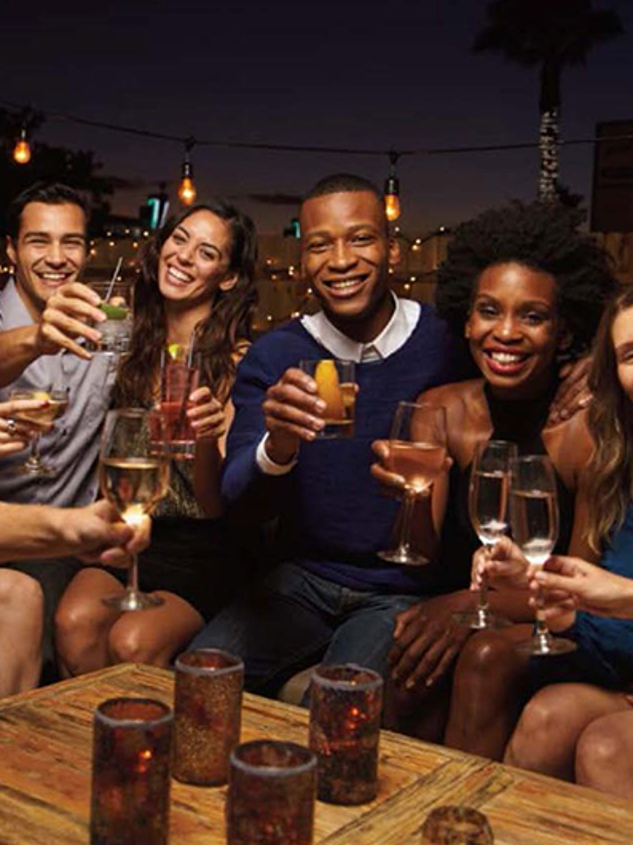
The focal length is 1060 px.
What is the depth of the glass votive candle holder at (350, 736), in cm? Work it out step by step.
Endpoints: (346, 664), (340, 805)
Actual span ≈ 22.8 cm
Span in the image = sqrt((346 - 340)^2 + (805 - 664)^2) = 141 px
Depth = focal length * actual span / span in the image = 1060 * 22.8 / 141 = 171.4 cm
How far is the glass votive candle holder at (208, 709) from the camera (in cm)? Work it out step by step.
Endpoints: (209, 648), (205, 787)
Actual span ≈ 23.4 cm
Span in the image = sqrt((209 - 205)^2 + (787 - 648)^2) = 139 px
Depth = focal length * actual span / span in the image = 1060 * 23.4 / 139 = 178.4 cm
